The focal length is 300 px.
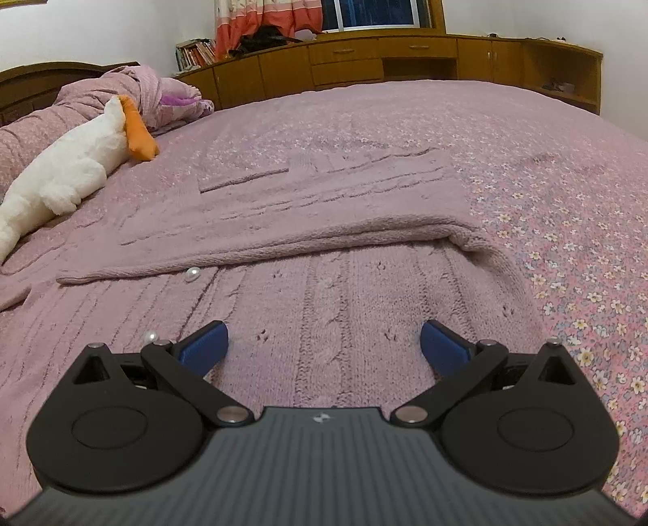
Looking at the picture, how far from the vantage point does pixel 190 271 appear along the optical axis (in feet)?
0.70

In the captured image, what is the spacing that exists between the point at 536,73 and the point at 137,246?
2.53 m

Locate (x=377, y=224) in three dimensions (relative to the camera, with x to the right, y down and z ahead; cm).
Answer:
(3.8, -2.0, 20.7)

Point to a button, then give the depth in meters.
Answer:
(191, 275), 0.211 meters

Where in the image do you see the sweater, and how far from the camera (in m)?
(332, 291), 0.177 m

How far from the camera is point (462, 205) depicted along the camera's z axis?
0.21 metres

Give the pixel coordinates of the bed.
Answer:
(587, 202)

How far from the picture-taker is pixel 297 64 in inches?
78.05

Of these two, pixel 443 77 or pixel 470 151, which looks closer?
pixel 470 151

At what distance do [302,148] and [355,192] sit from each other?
0.24 m

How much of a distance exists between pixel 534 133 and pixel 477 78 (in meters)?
2.09

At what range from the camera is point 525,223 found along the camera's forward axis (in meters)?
0.21

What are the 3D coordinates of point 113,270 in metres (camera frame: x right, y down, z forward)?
(-0.196, 0.016, 0.233)

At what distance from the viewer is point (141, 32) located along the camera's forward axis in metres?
1.58

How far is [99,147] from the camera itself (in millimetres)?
600

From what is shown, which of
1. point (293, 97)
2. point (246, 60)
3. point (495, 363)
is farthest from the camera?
point (246, 60)

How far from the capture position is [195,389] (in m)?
0.06

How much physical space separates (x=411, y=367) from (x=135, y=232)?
1.056 ft

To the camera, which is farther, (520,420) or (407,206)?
(407,206)

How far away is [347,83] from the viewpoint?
2.07 metres
